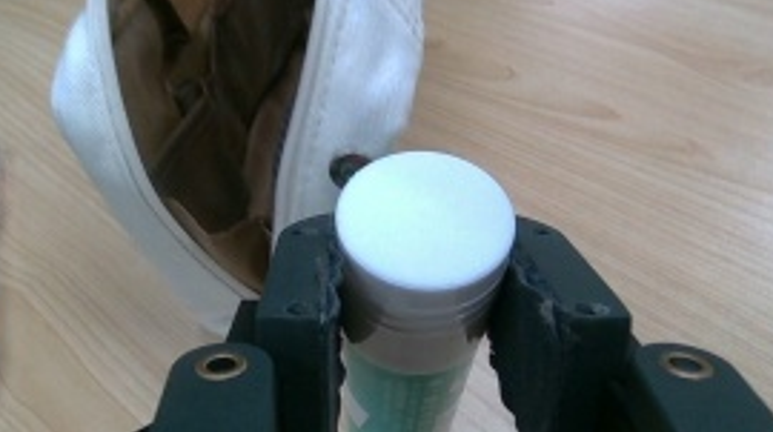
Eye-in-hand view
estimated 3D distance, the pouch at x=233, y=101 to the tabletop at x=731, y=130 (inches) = 8
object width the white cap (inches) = 1
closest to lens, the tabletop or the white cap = white cap
